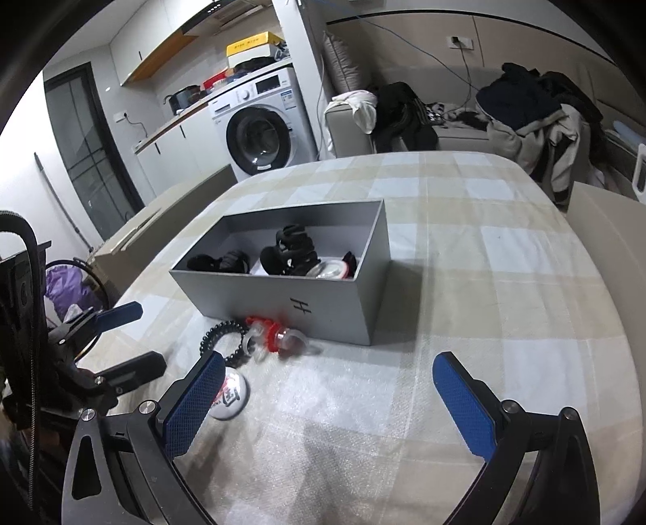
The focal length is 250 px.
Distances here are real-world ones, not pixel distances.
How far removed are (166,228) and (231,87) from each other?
3.997ft

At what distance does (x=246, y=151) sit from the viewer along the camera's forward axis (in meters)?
1.36

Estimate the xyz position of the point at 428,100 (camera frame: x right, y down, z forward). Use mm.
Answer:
(587, -1079, 1122)

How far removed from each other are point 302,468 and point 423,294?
159 millimetres

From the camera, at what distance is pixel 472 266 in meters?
0.20

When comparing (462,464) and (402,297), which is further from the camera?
(402,297)

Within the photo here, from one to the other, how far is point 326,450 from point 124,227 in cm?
84.6

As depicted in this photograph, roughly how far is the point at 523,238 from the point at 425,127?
1.01m

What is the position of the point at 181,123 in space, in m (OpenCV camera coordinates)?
(-1.121, -1.183, 1.353)

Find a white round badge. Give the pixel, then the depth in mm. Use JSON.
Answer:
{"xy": [229, 396], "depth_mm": 160}

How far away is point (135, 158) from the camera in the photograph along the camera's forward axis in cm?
163.7

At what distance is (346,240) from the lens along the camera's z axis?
237 millimetres

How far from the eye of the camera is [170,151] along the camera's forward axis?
1556 millimetres

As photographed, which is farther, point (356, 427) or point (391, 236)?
point (391, 236)

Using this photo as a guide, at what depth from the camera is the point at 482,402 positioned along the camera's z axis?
0.07 meters

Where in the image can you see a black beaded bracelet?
(217, 334)

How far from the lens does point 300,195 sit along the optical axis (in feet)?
1.37

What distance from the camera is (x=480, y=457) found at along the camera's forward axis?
3.75 inches

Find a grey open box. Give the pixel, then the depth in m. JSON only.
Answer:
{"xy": [323, 306], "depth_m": 0.157}

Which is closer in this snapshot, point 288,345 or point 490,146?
point 288,345

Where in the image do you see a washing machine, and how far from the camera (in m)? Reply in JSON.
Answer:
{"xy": [263, 125], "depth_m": 1.249}
